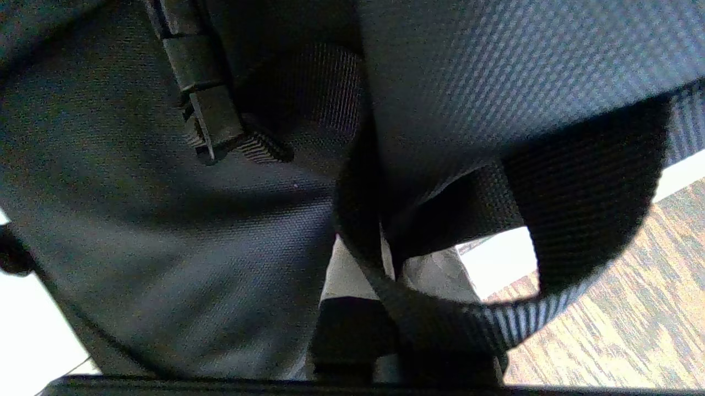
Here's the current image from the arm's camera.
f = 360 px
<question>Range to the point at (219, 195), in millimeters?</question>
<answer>Around 192 mm.</answer>
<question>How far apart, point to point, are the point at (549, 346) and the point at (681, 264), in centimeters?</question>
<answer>Somewhere around 10.3 cm.</answer>
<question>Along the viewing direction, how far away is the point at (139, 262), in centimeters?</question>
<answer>Roughly 21.3 cm from the viewpoint.</answer>
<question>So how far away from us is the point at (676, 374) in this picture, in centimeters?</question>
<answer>Looks like 24.7 cm.</answer>
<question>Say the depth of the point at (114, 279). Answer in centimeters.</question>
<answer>Depth: 21.5 cm.</answer>
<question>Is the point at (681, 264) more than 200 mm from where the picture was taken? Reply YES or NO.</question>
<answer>YES</answer>
